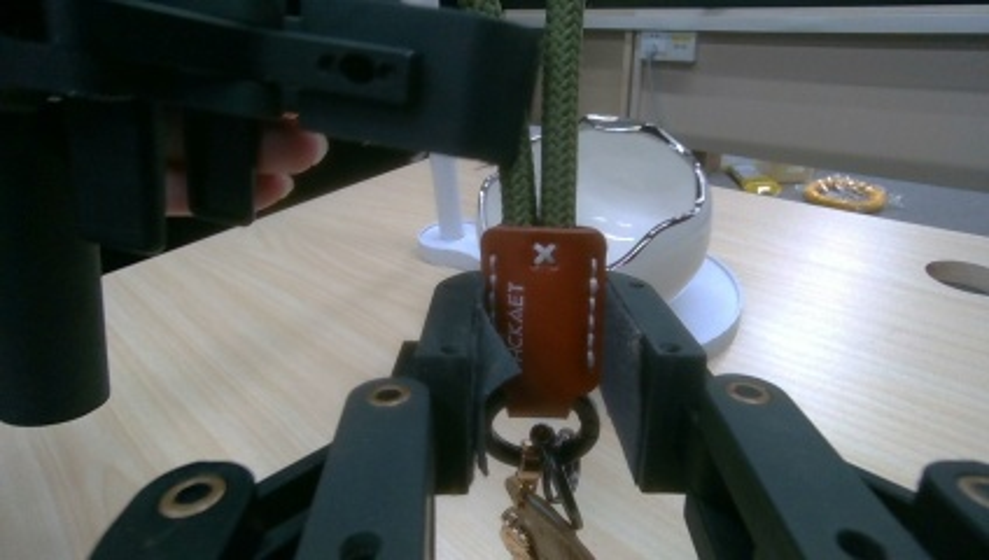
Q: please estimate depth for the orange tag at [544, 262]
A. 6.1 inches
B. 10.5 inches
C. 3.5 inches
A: C
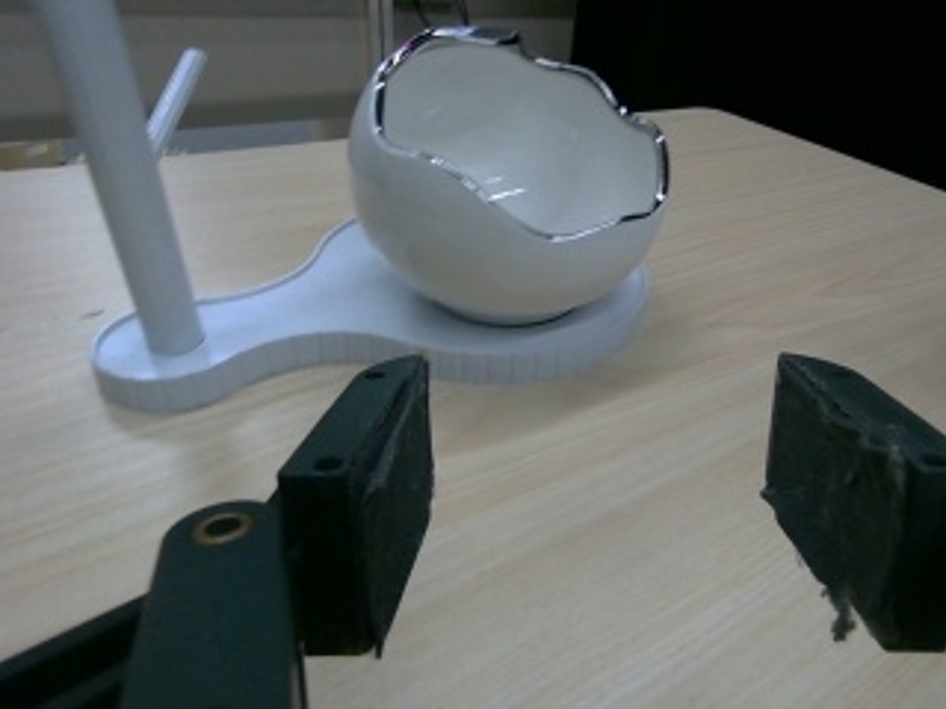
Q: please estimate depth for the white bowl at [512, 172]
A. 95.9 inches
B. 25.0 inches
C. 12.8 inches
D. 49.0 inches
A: C
